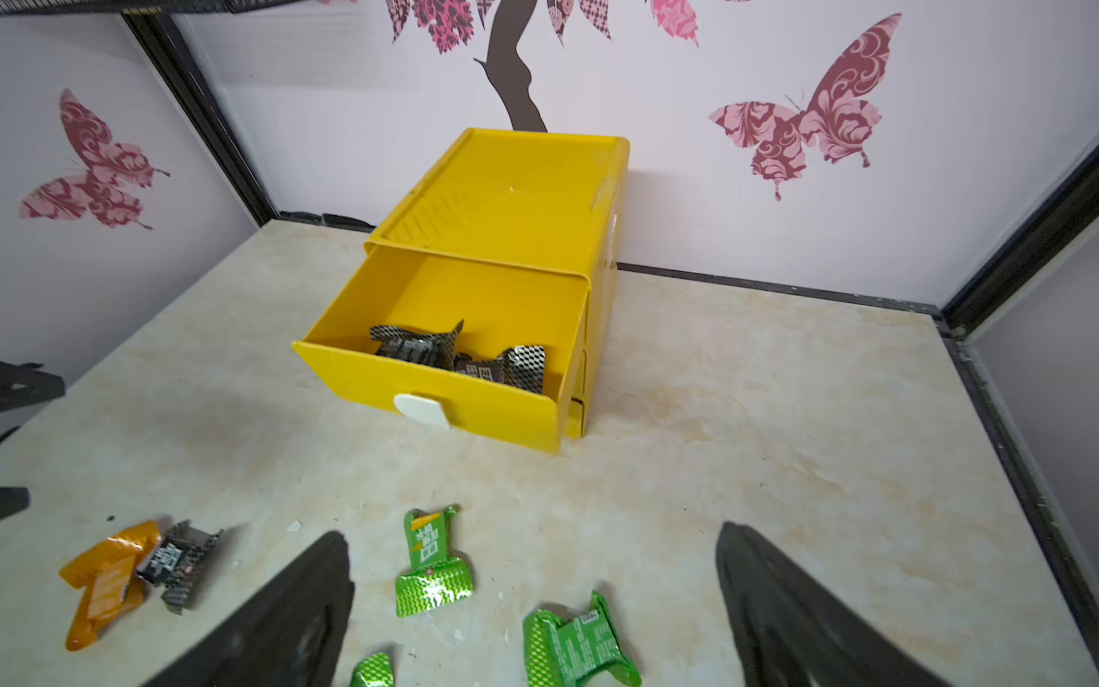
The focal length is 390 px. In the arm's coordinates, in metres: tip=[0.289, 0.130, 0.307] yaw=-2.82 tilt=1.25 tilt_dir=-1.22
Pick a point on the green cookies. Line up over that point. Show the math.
Green cookies: pixel (574, 645)
Spot straight below the gripper: (568, 683)
Offset right in the picture ≈ 0.005 m
Offset up in the picture ≈ 0.019 m
Picture right, in the arm's axes = (cos(yaw), sin(yaw)) = (cos(-2.82), sin(-2.82)) = (-0.949, -0.316)
Picture up, in the arm's axes = (-sin(yaw), cos(yaw)) = (0.316, -0.949)
Move = offset right × picture right + offset up × picture up = 0.005 × (-0.949, -0.316) + 0.019 × (0.316, -0.949) = (0.001, -0.020) m
Target = tip + move = (0.289, 0.130) + (0.001, -0.020) = (0.290, 0.110) m
Distance to move = √(0.001² + (-0.020)²) = 0.02002 m
Lined up to begin with (within 0.02 m)? 0.02002 ≥ 0.02, so no
